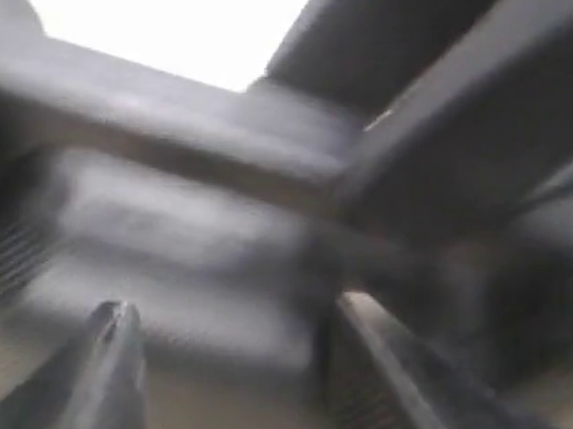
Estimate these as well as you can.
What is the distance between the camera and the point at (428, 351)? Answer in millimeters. About 95 mm
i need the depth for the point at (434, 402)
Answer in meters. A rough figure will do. About 0.08 m
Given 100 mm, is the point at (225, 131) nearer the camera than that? No
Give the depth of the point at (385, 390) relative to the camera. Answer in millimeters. About 89 mm
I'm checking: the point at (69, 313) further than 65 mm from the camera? Yes
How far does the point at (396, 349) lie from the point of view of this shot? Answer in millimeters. About 94 mm
